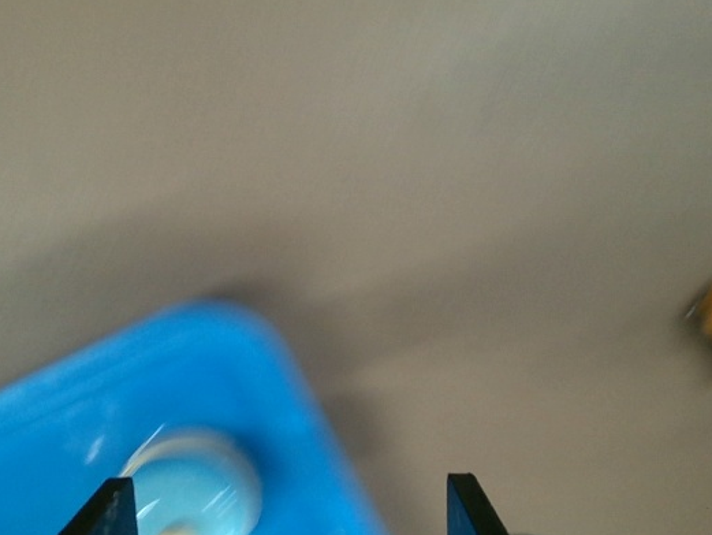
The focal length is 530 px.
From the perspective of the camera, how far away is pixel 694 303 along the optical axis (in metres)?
0.251

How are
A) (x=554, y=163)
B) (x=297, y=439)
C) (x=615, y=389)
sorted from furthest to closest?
(x=615, y=389) > (x=554, y=163) > (x=297, y=439)

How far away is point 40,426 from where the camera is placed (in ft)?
0.734

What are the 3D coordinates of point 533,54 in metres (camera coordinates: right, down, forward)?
(0.072, -0.087, 0.224)

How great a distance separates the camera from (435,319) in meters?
0.240

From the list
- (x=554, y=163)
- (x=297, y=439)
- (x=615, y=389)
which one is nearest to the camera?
(x=297, y=439)

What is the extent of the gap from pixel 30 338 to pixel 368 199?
0.520 ft

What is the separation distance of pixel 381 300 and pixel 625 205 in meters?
0.115

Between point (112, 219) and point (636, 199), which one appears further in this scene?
point (636, 199)

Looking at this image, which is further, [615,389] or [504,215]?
[615,389]

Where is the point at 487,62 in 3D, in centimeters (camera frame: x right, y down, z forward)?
(5.3, -8.3, 22.2)

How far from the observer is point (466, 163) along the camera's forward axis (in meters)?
0.229

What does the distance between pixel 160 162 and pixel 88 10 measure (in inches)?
2.45

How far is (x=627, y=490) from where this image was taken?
0.268 metres

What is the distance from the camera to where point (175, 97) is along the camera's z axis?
0.211 meters

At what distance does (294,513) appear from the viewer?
0.245 meters

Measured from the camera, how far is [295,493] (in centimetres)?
24.3

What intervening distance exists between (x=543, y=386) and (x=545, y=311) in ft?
0.121

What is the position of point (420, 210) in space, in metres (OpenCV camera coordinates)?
(0.027, -0.024, 0.230)

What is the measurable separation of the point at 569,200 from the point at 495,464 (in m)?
0.129

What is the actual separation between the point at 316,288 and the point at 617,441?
0.548ft

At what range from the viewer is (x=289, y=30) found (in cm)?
21.2

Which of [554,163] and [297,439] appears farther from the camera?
[554,163]
